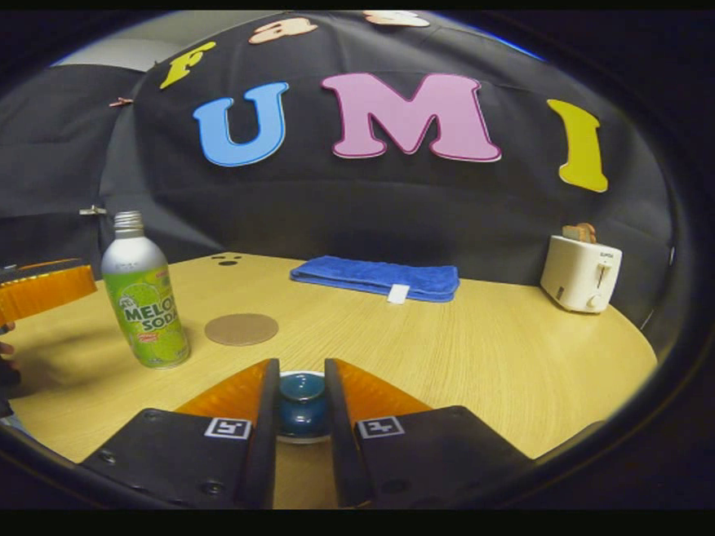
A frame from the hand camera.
> Please estimate how far the tan round coaster at pixel [242, 329] lies from the pale woodgrain bench at pixel [478, 358]. Tell me briefly.
Roughly 31.7 cm.
> At what distance from the camera does the spot at pixel [218, 281] appear? Tell me briefly.
The depth is 48.4 cm.
> i need the depth for the dark teal teacup lid at pixel [300, 394]
Tell me briefly.
It's roughly 10.7 cm from the lens.
> Camera distance of the spot at pixel [174, 227]? Tell me briefly.
About 70.1 cm.
> Quick one: the tan round coaster at pixel [242, 329] nearer the lens than the pale woodgrain bench at pixel [478, 358]?
No.
